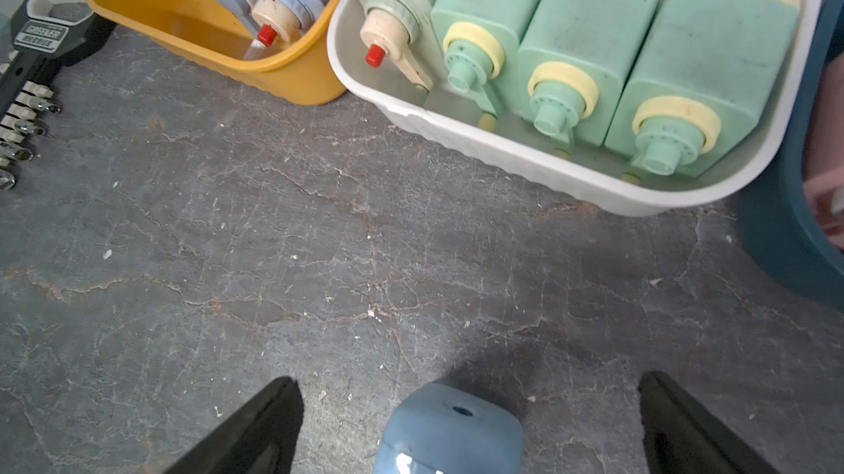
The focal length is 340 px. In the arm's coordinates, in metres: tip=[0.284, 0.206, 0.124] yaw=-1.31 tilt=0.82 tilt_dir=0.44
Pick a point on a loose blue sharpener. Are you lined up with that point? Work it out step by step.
Loose blue sharpener: at (450, 452)
Spot straight below the gripper: (503, 369)
Offset right in the image ≈ -0.014 m
Offset up in the image ≈ -0.020 m
Image right, in the arm's axes = (cos(yaw), sin(yaw)) = (cos(-1.31), sin(-1.31)) = (0.258, -0.966)
Image up, in the arm's axes = (-sin(yaw), cos(yaw)) = (0.966, 0.258)
Move = offset right × image right + offset up × image up = -0.014 × (0.258, -0.966) + (-0.020) × (0.966, 0.258) = (-0.023, 0.008) m
Goal = tip + move = (0.284, 0.206) + (-0.023, 0.008) = (0.261, 0.214) m
Distance to move = √((-0.023)² + 0.008²) = 0.024 m
Lined up (within 0.02 m)? 0.024 ≥ 0.02, so no
